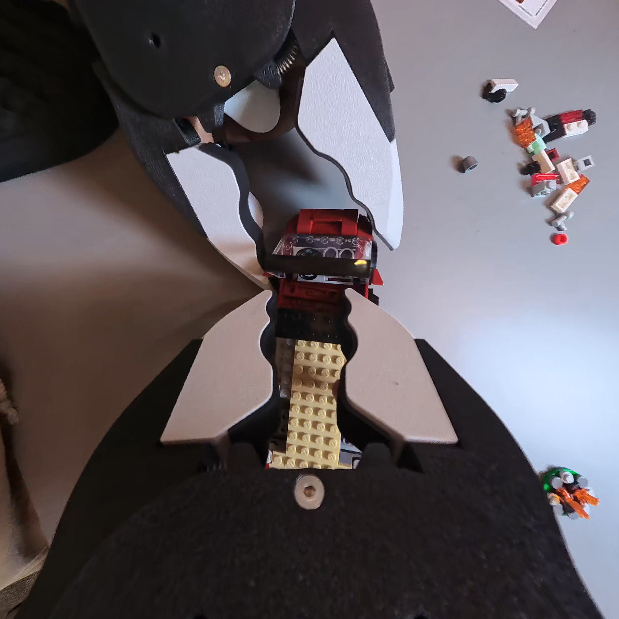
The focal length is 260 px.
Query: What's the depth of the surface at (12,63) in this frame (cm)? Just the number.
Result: 16
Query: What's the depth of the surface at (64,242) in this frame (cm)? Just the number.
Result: 18
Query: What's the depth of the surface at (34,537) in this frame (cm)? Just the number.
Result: 18
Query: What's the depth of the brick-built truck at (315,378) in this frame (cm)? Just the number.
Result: 15
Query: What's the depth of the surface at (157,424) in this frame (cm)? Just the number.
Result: 7
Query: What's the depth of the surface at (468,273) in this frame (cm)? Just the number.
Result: 19
